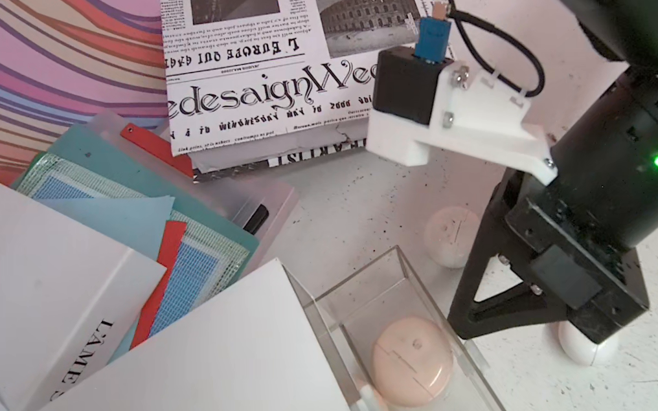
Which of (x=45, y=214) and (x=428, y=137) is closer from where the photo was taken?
(x=428, y=137)

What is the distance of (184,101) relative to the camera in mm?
401

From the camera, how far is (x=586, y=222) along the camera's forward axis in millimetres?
168

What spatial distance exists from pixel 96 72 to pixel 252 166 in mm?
205

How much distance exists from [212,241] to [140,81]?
24.7 centimetres

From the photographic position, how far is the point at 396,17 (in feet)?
1.391

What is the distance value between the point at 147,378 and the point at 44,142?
36.1 centimetres

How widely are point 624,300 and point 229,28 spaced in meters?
0.394

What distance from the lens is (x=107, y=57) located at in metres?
0.505

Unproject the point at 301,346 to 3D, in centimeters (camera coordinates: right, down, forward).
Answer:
(-1.0, 5.8, 19.6)

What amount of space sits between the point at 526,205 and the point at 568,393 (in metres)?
0.179

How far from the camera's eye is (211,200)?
0.409 m

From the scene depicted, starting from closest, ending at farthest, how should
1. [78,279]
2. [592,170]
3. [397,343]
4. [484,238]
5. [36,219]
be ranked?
[592,170] → [484,238] → [397,343] → [78,279] → [36,219]

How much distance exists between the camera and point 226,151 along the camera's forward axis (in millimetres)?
398

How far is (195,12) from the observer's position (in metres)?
0.445

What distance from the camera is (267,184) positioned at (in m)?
0.409

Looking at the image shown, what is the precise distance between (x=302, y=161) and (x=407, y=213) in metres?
0.123

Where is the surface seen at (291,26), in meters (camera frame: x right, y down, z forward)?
(-0.030, -0.157, 0.430)

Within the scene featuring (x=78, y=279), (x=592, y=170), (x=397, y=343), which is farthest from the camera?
(x=78, y=279)

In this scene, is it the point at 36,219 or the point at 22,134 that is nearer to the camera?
the point at 36,219

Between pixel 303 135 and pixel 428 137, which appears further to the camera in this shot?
pixel 303 135

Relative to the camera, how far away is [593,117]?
174 millimetres

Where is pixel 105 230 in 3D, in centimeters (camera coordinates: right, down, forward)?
(-17.7, 2.0, 40.8)
